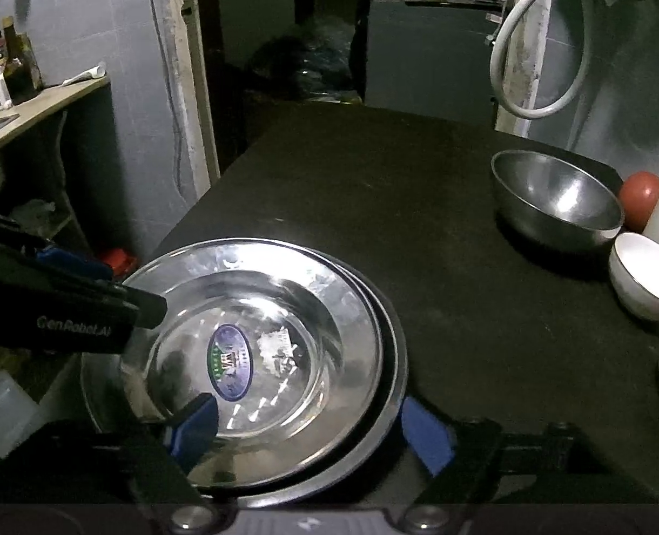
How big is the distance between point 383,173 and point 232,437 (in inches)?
12.17

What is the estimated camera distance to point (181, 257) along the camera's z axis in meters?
0.212

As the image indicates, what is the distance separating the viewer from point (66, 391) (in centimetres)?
20.1

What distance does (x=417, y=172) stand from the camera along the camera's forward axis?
406mm

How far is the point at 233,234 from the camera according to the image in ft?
1.047

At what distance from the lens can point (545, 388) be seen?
214mm

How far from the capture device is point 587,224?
305 millimetres

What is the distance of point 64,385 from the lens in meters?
0.205

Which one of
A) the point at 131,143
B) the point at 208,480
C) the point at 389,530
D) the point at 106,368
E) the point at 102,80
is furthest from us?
the point at 131,143

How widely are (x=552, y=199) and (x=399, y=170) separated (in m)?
0.158

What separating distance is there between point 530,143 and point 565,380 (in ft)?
1.292

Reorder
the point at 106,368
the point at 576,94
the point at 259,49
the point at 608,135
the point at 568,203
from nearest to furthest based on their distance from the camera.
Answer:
the point at 106,368 < the point at 568,203 < the point at 608,135 < the point at 576,94 < the point at 259,49

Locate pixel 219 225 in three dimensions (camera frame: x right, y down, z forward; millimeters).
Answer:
(-91, -36, 327)

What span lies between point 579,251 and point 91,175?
1.266m

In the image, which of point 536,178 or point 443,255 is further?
point 536,178

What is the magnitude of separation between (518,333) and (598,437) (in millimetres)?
89

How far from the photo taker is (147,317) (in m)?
0.166

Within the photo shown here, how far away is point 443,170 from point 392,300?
21.0cm

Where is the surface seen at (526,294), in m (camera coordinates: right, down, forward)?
(0.147, 0.018, 0.275)

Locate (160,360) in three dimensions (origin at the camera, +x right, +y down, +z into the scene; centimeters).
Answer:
(-8.5, 4.6, 18.6)

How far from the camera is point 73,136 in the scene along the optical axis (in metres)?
0.991

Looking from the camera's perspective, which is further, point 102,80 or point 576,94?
point 102,80

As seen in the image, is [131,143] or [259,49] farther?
[259,49]
